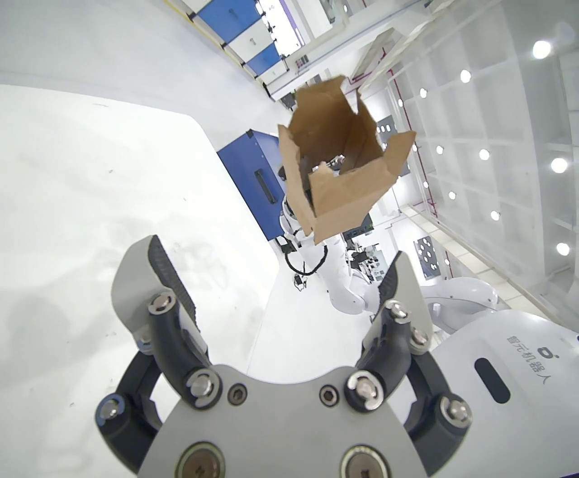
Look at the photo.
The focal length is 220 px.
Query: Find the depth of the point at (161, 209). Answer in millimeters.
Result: 423 millimeters
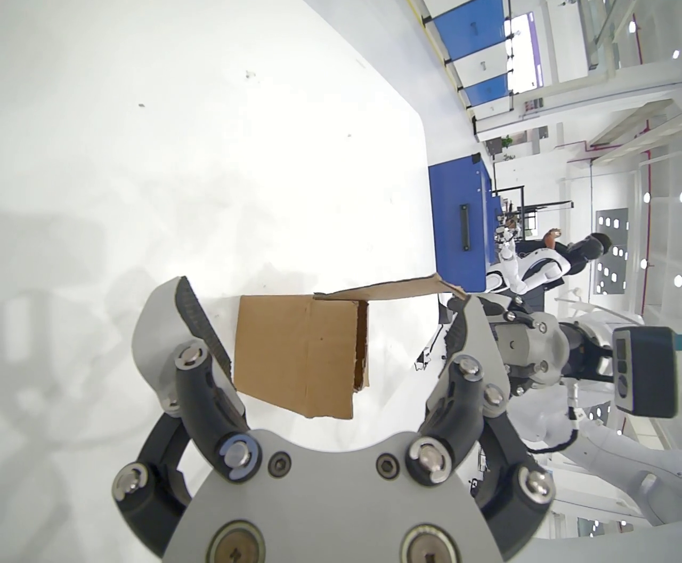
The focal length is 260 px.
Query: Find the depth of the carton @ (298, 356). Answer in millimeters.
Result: 176 millimeters
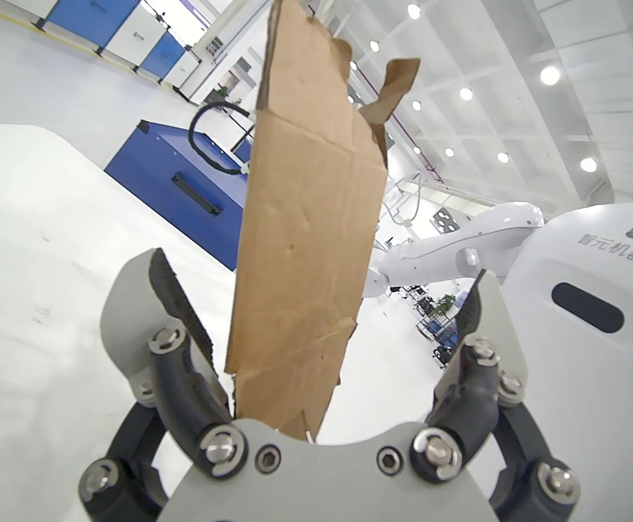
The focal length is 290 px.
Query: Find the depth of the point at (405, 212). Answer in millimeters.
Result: 7060 millimeters
